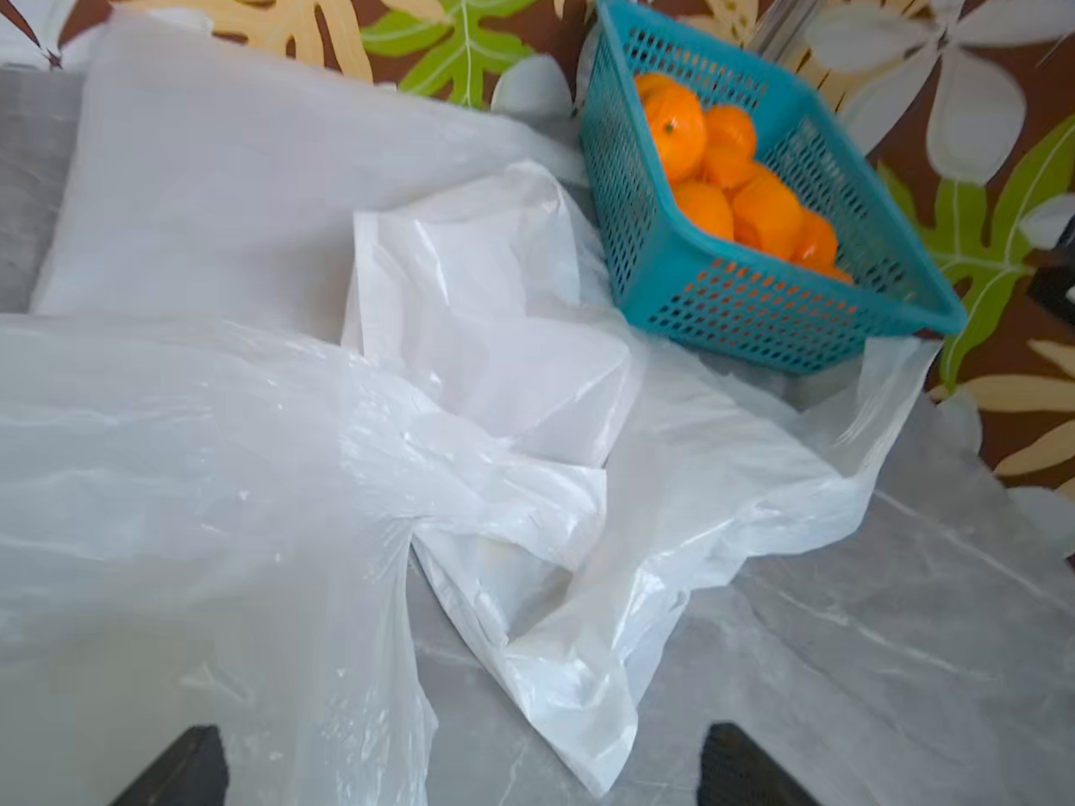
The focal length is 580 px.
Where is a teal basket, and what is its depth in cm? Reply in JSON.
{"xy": [701, 290], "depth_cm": 40.2}
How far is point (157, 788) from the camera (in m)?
0.08
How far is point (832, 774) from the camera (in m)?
0.31
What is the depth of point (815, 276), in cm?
38.0
